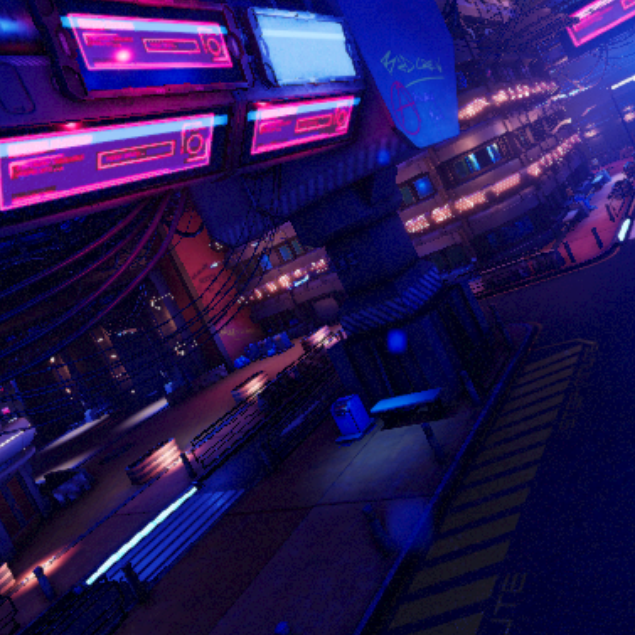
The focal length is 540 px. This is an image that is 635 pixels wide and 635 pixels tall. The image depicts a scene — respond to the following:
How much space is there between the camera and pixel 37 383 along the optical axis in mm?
60551

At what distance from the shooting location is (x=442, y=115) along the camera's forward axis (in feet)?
52.4

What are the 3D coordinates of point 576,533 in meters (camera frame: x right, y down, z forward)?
(4.56, 3.69, 9.54)

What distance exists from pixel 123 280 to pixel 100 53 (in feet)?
109

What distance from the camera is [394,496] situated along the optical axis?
13.6m

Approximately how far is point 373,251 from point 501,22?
1157 inches

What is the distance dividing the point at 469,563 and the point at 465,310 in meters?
9.96

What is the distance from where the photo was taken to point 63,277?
34.0 m

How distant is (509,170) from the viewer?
29.2 metres

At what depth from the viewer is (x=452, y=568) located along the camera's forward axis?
1053 centimetres

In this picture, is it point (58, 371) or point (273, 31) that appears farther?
point (58, 371)

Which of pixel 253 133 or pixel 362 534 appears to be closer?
pixel 253 133

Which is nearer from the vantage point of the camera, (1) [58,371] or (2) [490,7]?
(2) [490,7]

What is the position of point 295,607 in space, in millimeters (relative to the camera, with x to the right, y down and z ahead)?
(-311, 5573, 11789)

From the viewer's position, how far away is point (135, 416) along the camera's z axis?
4401cm

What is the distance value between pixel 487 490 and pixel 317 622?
13.8 feet

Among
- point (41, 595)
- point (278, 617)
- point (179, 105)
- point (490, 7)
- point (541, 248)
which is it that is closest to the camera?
point (179, 105)

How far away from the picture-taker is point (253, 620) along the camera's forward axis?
12162 mm

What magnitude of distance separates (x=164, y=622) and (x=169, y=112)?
11415mm

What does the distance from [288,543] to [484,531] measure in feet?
17.2

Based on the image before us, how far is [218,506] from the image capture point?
19.4 metres

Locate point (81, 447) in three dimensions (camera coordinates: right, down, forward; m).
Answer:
(-16.34, 8.70, 42.88)

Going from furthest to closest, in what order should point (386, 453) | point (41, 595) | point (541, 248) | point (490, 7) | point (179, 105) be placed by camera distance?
point (490, 7)
point (541, 248)
point (41, 595)
point (386, 453)
point (179, 105)
